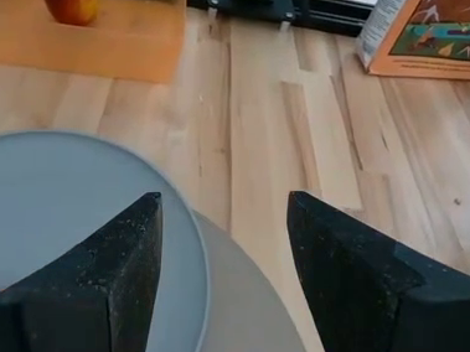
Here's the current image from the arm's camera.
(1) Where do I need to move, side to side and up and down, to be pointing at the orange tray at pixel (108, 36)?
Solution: 3.8 in left / 0.3 in up
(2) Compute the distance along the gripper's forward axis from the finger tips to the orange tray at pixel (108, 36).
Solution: Approximately 13.1 in
